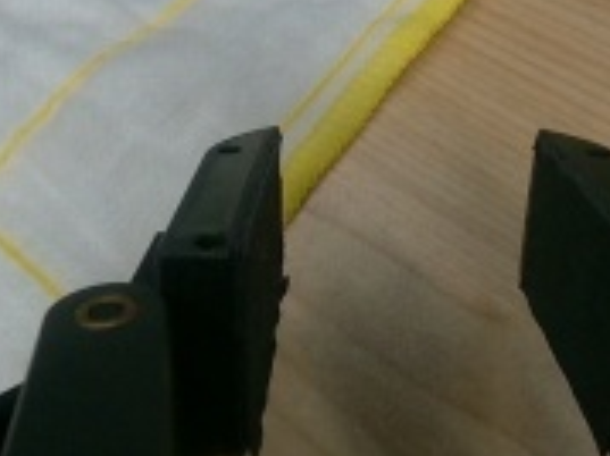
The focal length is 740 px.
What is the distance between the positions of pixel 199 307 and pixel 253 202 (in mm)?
15

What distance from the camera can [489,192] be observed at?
13.3 centimetres

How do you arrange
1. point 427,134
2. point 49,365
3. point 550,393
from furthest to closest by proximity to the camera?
1. point 427,134
2. point 550,393
3. point 49,365

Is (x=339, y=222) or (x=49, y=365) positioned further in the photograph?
(x=339, y=222)

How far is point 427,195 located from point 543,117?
0.096 ft

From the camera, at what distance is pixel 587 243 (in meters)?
0.08

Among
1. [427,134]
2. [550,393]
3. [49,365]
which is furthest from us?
[427,134]

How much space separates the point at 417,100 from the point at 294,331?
0.168 ft

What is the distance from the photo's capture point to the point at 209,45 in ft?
0.47

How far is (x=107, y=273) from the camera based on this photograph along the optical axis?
0.412ft

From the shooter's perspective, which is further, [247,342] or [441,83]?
[441,83]

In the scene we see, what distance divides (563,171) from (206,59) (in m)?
0.08

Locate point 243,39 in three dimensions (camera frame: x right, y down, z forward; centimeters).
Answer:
(-1.2, -3.7, 14.4)

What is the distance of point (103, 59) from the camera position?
142 millimetres

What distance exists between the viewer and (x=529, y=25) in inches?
5.87

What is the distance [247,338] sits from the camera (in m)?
0.07

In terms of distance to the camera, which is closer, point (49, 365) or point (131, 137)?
point (49, 365)

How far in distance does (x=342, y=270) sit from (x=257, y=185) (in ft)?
0.15

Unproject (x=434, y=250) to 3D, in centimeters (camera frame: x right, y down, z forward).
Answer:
(2.2, 0.4, 12.8)

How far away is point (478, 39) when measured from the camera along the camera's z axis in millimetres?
148

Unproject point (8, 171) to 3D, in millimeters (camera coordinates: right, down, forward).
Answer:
(-52, -10, 133)

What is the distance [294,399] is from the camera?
0.12 metres
